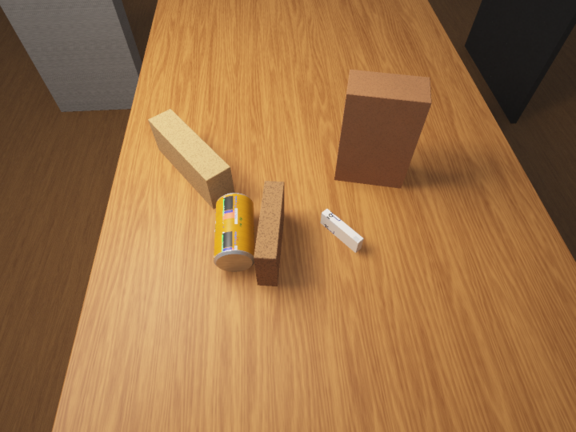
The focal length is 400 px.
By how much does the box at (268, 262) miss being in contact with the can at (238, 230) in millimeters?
5

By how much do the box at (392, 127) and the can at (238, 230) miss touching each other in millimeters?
174

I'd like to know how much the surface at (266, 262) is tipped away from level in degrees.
89

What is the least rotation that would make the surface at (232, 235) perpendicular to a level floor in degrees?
90

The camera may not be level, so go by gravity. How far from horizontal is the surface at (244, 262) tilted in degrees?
90

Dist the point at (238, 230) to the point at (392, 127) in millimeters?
304

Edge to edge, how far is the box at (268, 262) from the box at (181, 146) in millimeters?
72

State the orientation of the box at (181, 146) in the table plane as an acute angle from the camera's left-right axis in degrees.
50

